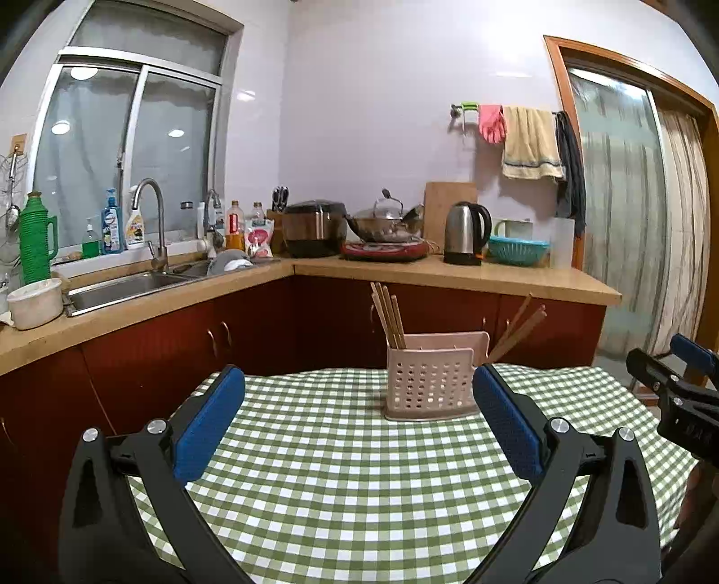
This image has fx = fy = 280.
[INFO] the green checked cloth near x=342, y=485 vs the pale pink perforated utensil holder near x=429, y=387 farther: The pale pink perforated utensil holder.
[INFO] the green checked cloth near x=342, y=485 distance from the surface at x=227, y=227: 118.5 centimeters.
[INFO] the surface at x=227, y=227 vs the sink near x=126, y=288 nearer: The sink near x=126, y=288.
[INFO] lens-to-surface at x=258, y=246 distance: 117.3 centimeters.
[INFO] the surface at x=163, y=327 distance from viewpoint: 54.0 centimeters.
